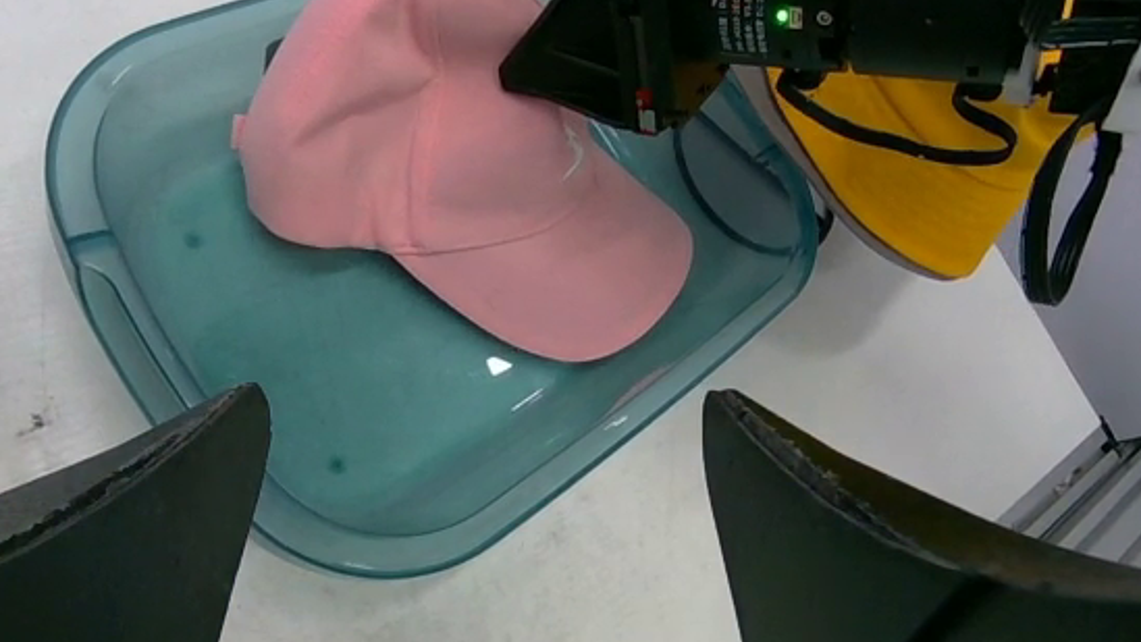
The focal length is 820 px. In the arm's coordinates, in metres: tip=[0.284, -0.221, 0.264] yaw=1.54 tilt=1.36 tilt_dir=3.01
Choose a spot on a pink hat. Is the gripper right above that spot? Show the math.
Pink hat: at (383, 138)
Where the gripper would land: (295, 542)
Error right in the picture ≈ 0.016 m
Error up in the picture ≈ 0.183 m
Picture right, in the arm's axes = (cos(yaw), sin(yaw)) = (cos(1.54), sin(1.54)) = (0.031, 1.000)
Picture up, in the arm's axes = (-sin(yaw), cos(yaw)) = (-1.000, 0.031)
Move = error right · picture right + error up · picture up = 0.016 · (0.031, 1.000) + 0.183 · (-1.000, 0.031) = (-0.183, 0.022) m
Goal = tip + move = (0.284, -0.221) + (-0.183, 0.022) = (0.101, -0.199) m
Distance to move = √((-0.183)² + 0.022²) = 0.184 m
Lined up (within 0.02 m)? 0.184 ≥ 0.02, so no
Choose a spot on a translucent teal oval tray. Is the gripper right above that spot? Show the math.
Translucent teal oval tray: at (425, 435)
Where the gripper would land: (295, 542)
Error right in the picture ≈ 0.071 m
Error up in the picture ≈ 0.070 m
Picture right, in the arm's axes = (cos(yaw), sin(yaw)) = (cos(1.54), sin(1.54)) = (0.031, 1.000)
Picture up, in the arm's axes = (-sin(yaw), cos(yaw)) = (-1.000, 0.031)
Move = error right · picture right + error up · picture up = 0.071 · (0.031, 1.000) + 0.070 · (-1.000, 0.031) = (-0.068, 0.073) m
Goal = tip + move = (0.284, -0.221) + (-0.068, 0.073) = (0.216, -0.148) m
Distance to move = √((-0.068)² + 0.073²) = 0.100 m
Lined up (within 0.02 m)? 0.100 ≥ 0.02, so no
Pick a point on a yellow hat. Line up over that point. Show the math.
Yellow hat: at (938, 215)
Where the gripper would land: (295, 542)
Error right in the picture ≈ 0.296 m
Error up in the picture ≈ 0.183 m
Picture right, in the arm's axes = (cos(yaw), sin(yaw)) = (cos(1.54), sin(1.54)) = (0.031, 1.000)
Picture up, in the arm's axes = (-sin(yaw), cos(yaw)) = (-1.000, 0.031)
Move = error right · picture right + error up · picture up = 0.296 · (0.031, 1.000) + 0.183 · (-1.000, 0.031) = (-0.174, 0.302) m
Goal = tip + move = (0.284, -0.221) + (-0.174, 0.302) = (0.110, 0.081) m
Distance to move = √((-0.174)² + 0.302²) = 0.349 m
Lined up before moving (within 0.02 m)? 0.349 ≥ 0.02, so no
